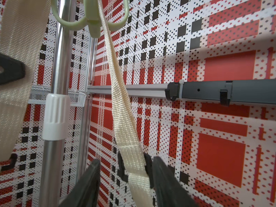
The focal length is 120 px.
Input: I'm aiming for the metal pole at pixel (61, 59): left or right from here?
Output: left
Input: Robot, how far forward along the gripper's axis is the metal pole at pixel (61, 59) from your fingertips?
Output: About 0.088 meters.
